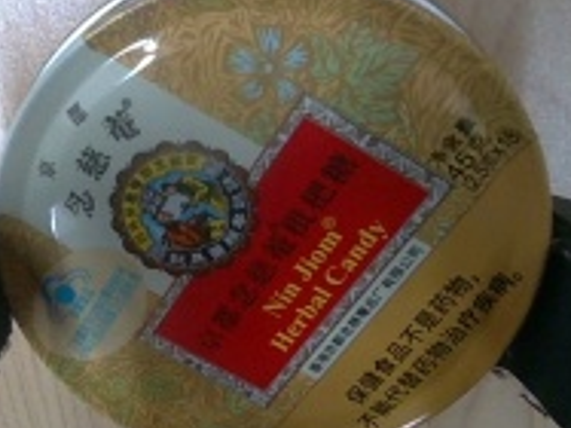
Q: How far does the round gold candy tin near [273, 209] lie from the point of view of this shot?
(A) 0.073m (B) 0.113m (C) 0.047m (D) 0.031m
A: (A)
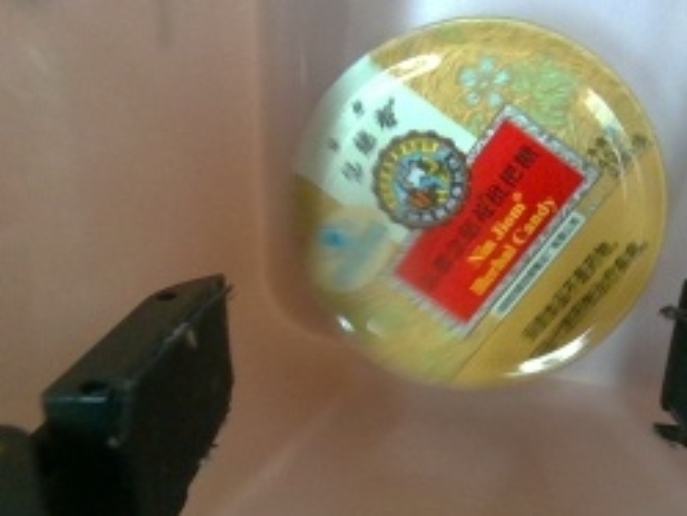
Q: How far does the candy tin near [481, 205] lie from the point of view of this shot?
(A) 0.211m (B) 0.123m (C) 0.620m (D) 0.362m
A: (B)
